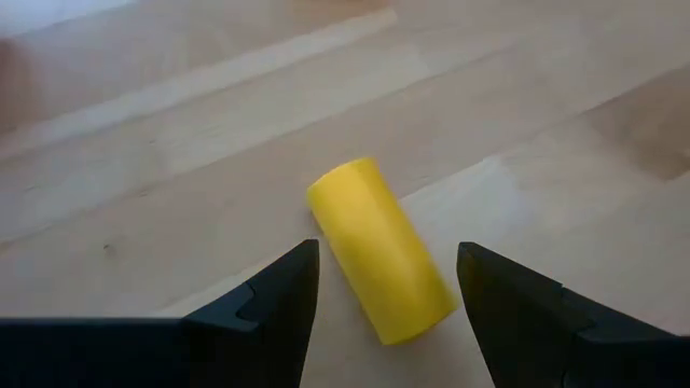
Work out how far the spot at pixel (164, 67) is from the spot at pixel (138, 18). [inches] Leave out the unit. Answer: 1.2
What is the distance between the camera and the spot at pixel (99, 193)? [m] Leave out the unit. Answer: 0.140
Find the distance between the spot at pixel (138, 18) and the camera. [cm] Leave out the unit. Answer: 16.4
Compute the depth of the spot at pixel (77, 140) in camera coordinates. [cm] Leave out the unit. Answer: 14.5
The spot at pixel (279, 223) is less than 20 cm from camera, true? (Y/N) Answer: Y
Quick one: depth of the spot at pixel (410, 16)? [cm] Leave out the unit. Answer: 18.0
